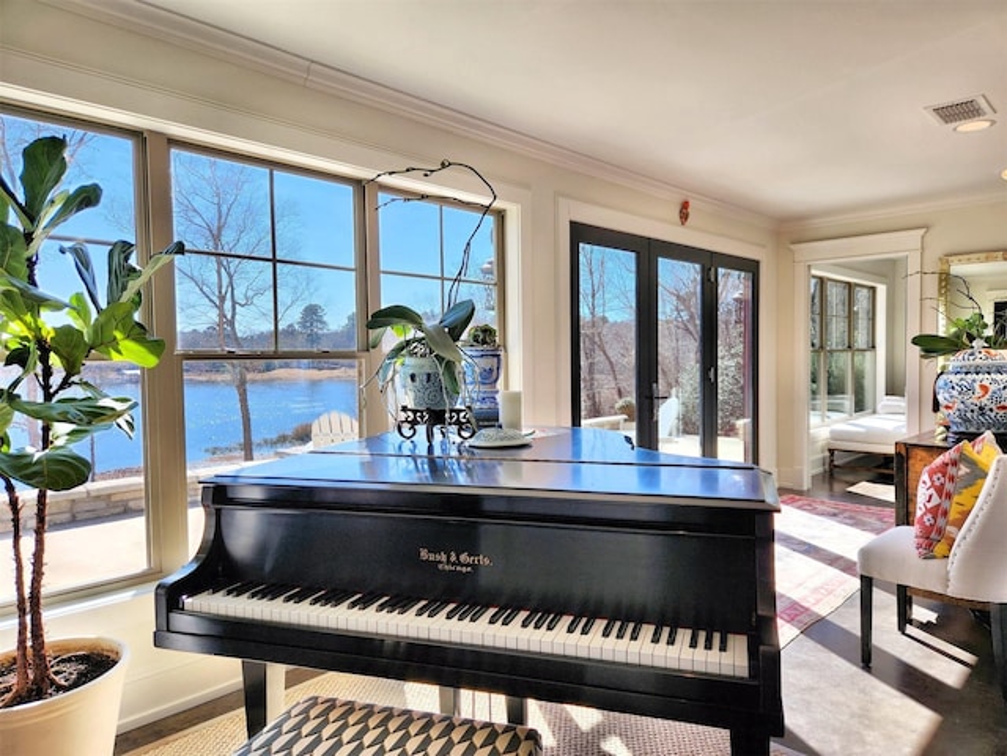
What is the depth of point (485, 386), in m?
2.219
